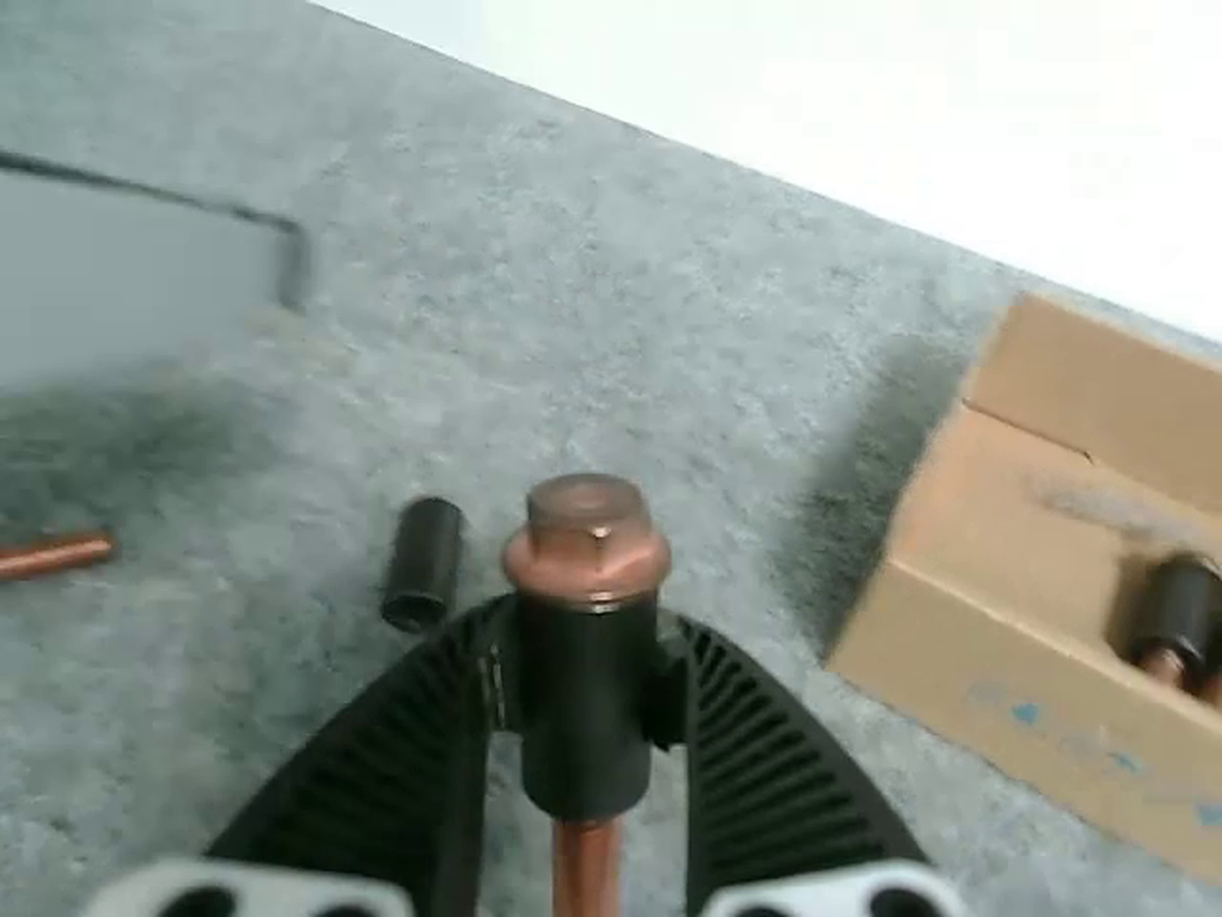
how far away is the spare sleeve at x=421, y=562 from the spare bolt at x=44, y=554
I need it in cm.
That's roughly 9.3 cm.
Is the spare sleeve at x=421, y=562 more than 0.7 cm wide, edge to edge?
yes
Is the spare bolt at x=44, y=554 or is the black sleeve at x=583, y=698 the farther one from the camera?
The spare bolt lies farther out.
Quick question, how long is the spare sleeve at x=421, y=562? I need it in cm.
Best guess, 3.9 cm.
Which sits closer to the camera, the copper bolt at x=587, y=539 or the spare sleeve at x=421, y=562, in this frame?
The nearer one is the copper bolt.
